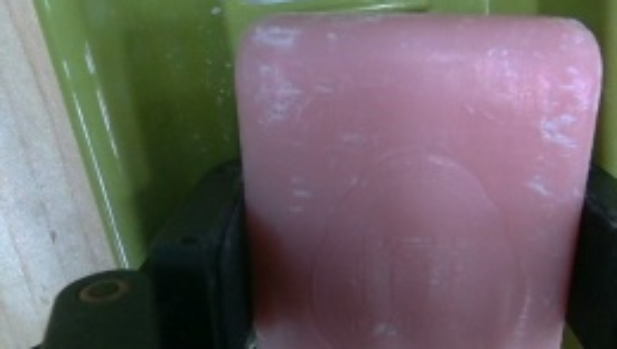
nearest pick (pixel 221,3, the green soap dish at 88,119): The green soap dish at 88,119
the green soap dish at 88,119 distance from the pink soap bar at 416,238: 5.1 cm
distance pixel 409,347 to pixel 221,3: 7.3 cm
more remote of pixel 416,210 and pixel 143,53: Pixel 143,53
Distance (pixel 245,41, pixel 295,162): 1.6 cm
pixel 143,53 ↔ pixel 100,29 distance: 1.1 cm
